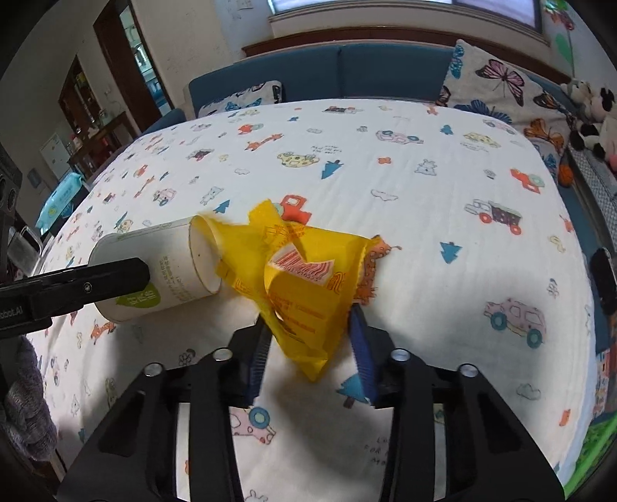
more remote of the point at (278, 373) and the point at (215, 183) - The point at (215, 183)
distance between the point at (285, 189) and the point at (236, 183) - 6.2 centimeters
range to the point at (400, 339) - 11.5 centimeters
